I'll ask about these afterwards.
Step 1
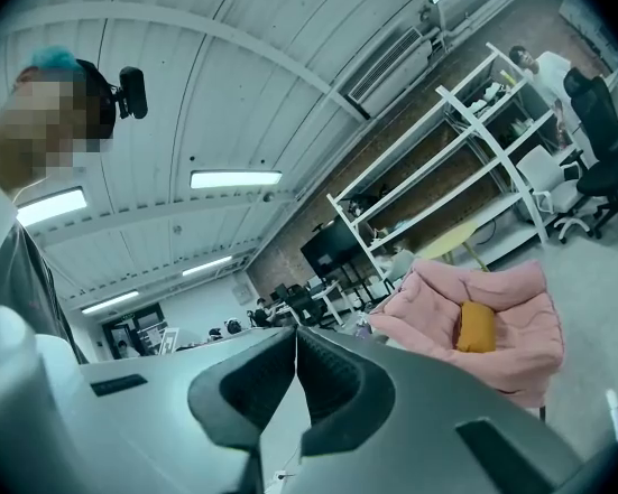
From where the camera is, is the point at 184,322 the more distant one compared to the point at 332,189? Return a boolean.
True
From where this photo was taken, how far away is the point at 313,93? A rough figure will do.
Approximately 1.7 m.
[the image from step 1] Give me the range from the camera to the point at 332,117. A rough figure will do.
Approximately 2.3 m.
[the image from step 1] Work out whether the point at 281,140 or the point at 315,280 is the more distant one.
The point at 315,280.
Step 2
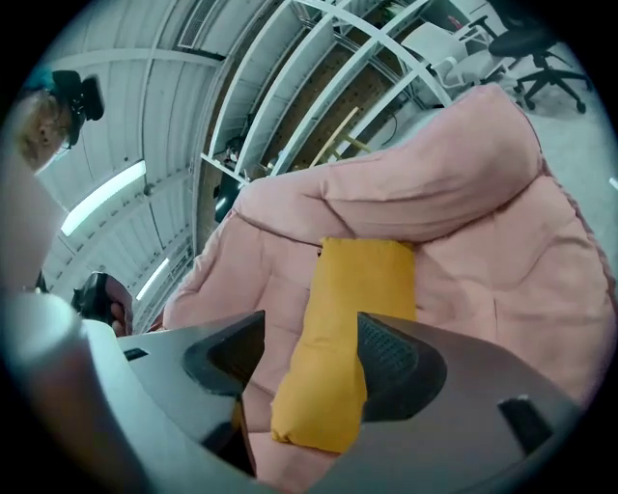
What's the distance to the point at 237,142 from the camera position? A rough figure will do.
Approximately 1.4 m.
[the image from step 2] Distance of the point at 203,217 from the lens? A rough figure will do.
Approximately 3.4 m.
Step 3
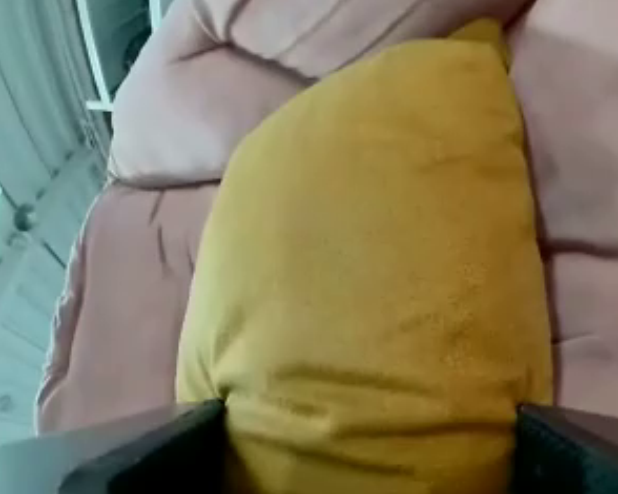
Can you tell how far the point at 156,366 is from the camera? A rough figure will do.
Approximately 0.3 m.
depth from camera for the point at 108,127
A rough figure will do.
Approximately 2.9 m.
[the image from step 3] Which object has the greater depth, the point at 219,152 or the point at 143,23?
The point at 143,23.
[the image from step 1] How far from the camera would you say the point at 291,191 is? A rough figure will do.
Approximately 3.9 m.
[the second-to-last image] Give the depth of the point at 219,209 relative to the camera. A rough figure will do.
Approximately 2.4 m.
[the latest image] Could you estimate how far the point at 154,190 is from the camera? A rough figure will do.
Approximately 0.4 m.
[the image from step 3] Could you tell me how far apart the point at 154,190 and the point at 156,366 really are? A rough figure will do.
Approximately 0.2 m.
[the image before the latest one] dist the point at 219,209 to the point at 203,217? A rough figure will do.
Approximately 1.6 m.
